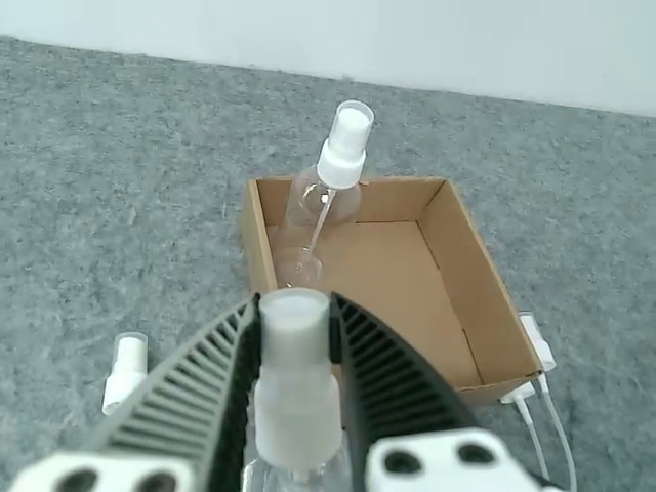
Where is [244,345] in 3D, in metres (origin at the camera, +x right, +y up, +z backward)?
(-0.020, -0.023, -0.112)

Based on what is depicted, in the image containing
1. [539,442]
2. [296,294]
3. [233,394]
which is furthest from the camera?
[539,442]

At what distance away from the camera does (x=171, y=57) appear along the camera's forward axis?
21.23 inches

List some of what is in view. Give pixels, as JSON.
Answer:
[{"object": "capped bottle", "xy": [325, 195]}]

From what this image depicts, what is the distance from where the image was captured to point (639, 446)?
0.375m

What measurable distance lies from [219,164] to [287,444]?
1.127ft

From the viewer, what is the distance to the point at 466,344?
0.402 m

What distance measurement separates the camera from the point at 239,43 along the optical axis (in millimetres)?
544

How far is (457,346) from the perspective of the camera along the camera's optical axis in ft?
1.311

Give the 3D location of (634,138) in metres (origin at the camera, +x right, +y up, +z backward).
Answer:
(0.416, 0.152, -0.628)

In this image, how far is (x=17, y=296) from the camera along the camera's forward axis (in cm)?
33.9

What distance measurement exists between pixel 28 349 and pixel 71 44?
352mm

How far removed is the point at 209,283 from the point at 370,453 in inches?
12.40

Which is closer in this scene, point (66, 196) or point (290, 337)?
point (290, 337)

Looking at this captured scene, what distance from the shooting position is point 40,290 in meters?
0.345

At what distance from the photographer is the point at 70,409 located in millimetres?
303

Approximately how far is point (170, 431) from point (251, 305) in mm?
49

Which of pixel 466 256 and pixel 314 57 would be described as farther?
pixel 314 57
